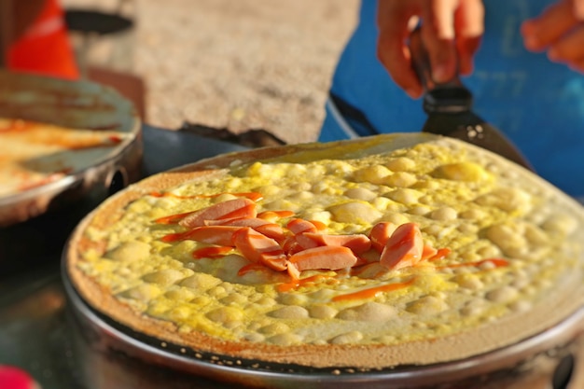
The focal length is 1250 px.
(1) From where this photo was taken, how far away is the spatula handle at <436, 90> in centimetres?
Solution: 117.8 cm
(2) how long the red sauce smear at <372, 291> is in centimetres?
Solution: 6.1 cm
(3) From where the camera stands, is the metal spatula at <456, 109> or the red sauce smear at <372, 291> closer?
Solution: The red sauce smear
